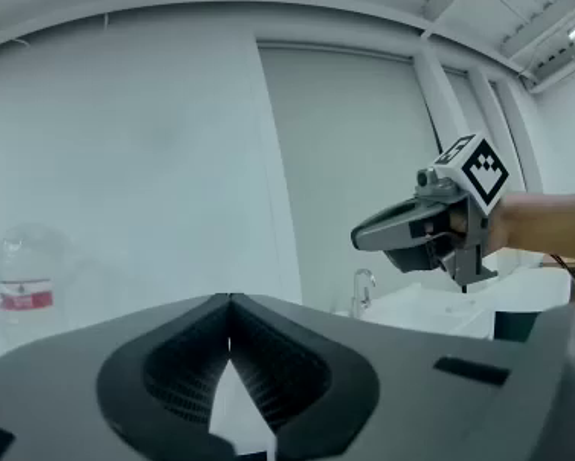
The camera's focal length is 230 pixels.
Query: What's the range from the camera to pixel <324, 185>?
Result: Around 136.4cm
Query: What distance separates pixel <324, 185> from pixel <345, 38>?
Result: Around 123.0cm
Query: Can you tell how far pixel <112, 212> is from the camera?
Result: Around 87.1cm
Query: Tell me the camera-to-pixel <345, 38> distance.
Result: Around 144.6cm
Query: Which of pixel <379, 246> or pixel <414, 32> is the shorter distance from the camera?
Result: Pixel <379, 246>
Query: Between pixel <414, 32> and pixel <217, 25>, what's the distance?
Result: Around 189.8cm
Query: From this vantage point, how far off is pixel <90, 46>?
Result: Around 76.9cm
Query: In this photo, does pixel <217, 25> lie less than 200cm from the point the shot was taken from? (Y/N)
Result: Y
